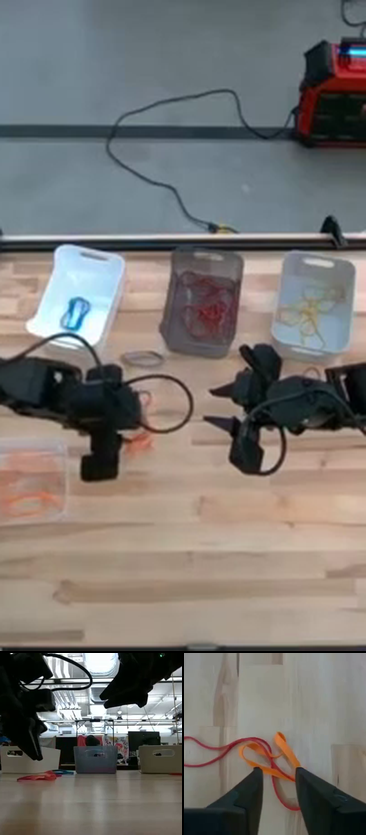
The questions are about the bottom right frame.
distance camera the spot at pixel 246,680 Somewhere near 159 mm.
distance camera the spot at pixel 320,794 Somewhere near 70 mm.
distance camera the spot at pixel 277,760 Somewhere near 151 mm.
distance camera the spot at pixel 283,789 Somewhere near 148 mm.
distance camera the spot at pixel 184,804 Somewhere near 139 mm.
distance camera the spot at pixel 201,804 Somewhere near 140 mm.
